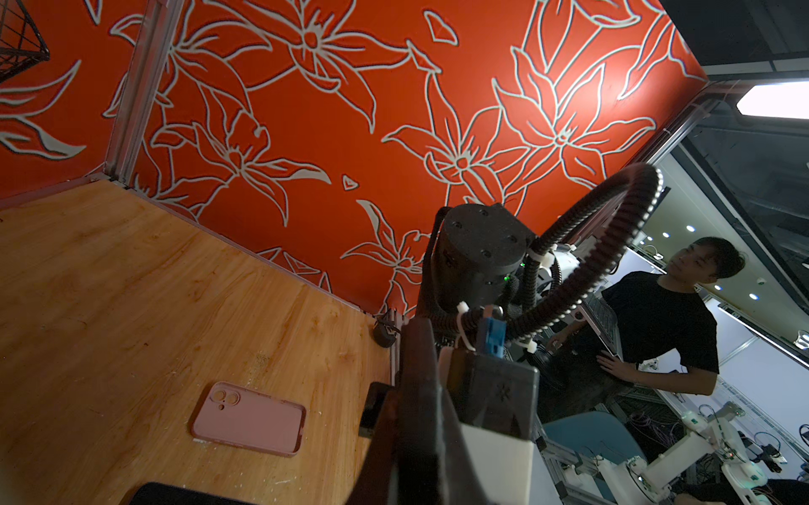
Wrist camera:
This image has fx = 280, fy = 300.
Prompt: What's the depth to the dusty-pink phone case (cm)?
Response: about 42.1 cm

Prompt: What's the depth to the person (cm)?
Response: about 127.7 cm

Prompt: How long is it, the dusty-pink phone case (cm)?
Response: about 15.4 cm

